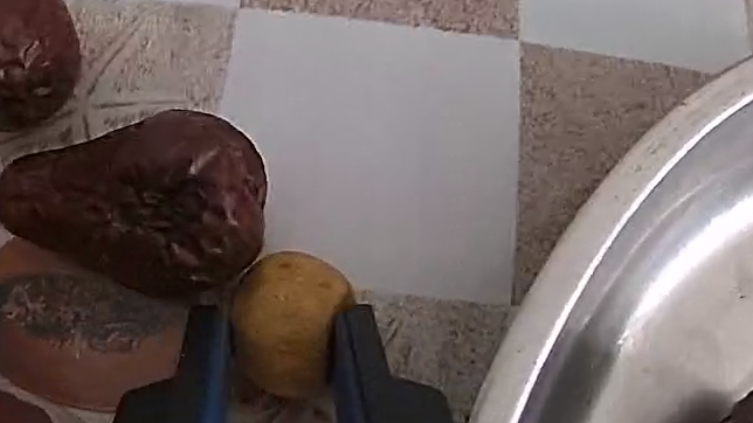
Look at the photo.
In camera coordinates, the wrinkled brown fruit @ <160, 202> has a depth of 12 cm.
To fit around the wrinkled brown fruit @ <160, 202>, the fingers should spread 3 cm.
